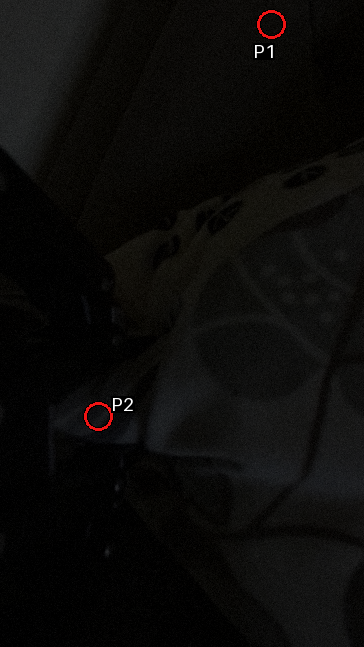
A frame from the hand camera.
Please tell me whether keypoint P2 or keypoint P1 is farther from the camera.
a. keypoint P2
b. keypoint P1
b
